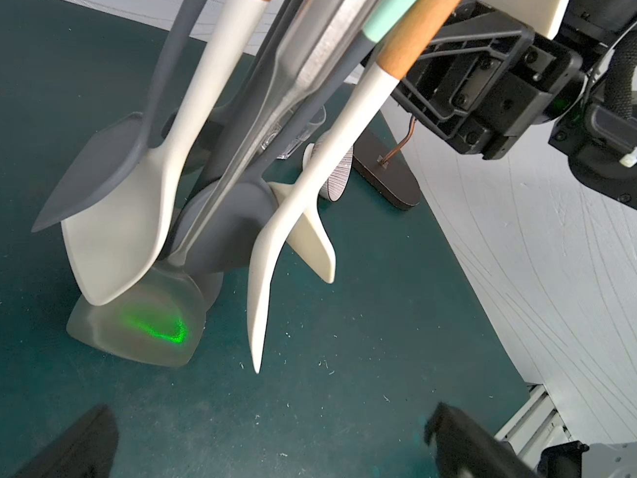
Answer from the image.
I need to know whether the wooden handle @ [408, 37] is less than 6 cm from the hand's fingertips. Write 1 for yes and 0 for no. 0
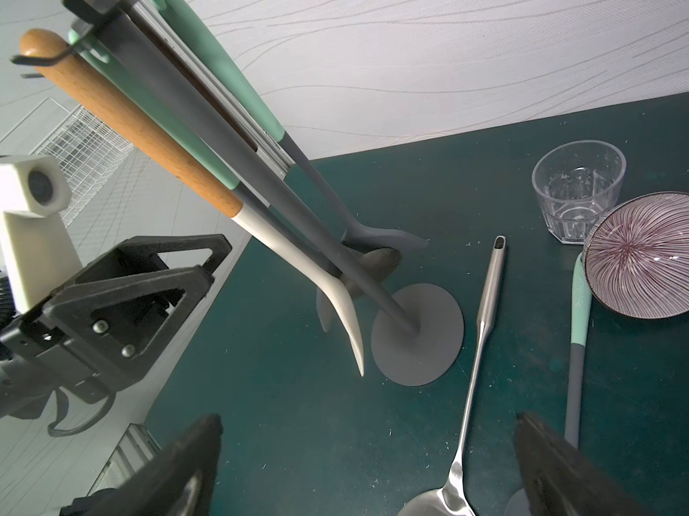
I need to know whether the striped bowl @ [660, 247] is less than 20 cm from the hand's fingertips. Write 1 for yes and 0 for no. 0
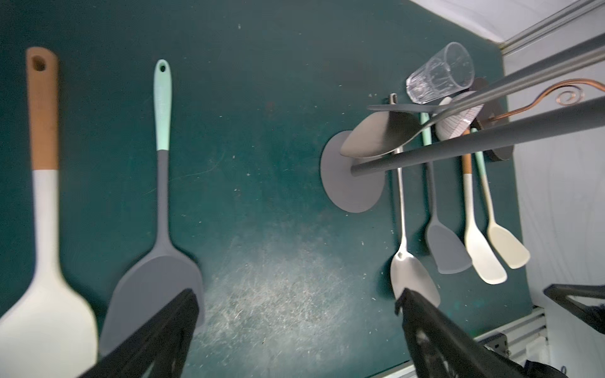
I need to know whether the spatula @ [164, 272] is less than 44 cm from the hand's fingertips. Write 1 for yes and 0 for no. 1
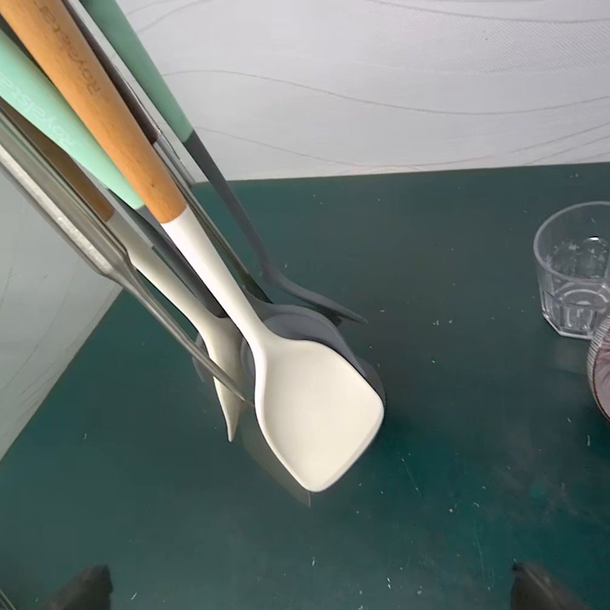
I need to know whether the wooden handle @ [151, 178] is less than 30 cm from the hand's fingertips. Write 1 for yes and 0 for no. 1
